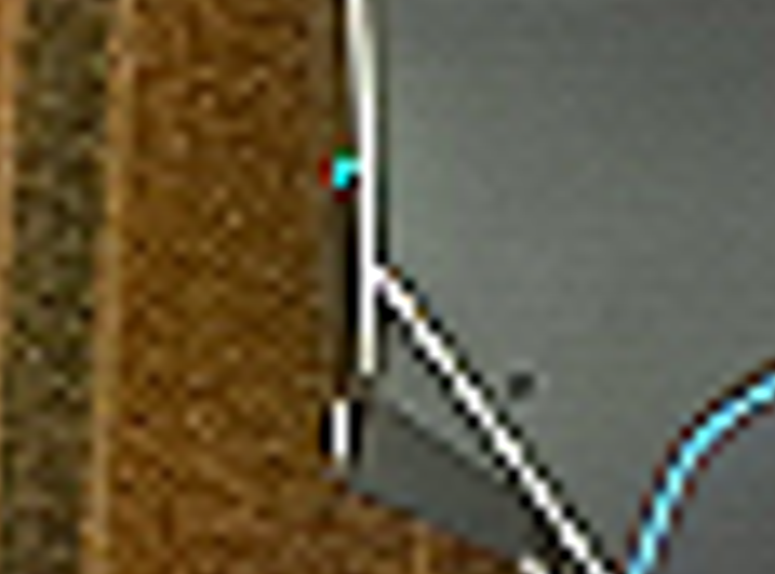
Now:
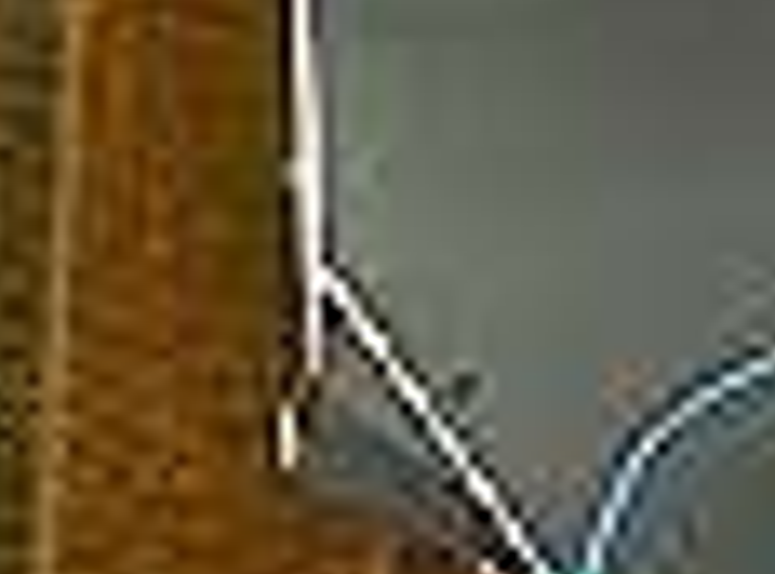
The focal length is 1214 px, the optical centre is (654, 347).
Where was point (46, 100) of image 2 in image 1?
[94, 151]
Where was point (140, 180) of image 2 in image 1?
[182, 229]
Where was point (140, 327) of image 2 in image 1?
[182, 369]
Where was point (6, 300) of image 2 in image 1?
[52, 345]
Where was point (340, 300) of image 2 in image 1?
moved
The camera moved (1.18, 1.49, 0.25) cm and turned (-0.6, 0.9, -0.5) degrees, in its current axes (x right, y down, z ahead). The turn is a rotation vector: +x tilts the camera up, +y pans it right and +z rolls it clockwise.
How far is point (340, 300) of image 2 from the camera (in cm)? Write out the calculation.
Same point in image 1: it moved, so can't triangulate
Depth by eye ≈ 39.9 cm
